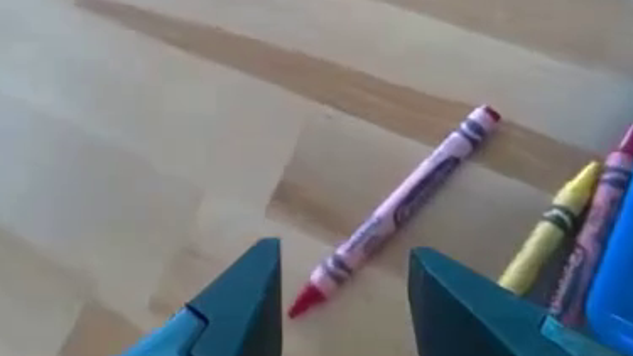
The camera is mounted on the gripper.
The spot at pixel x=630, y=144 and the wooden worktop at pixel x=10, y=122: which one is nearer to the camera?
spot at pixel x=630, y=144
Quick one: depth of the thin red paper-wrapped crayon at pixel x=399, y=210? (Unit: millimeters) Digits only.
178
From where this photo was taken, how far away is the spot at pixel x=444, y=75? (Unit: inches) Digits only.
7.4
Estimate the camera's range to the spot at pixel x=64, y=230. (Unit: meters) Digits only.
0.198
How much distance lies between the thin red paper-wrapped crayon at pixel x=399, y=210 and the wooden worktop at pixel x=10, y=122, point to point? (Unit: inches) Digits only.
6.1
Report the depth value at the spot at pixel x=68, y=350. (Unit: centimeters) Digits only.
18.7
